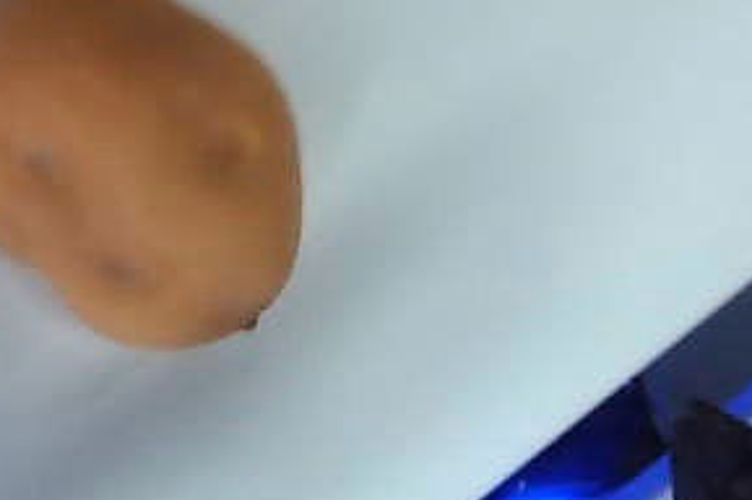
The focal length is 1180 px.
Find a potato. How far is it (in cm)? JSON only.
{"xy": [118, 134], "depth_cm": 21.7}
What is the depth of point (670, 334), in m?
0.297
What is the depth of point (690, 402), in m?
0.299
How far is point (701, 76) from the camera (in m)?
0.308
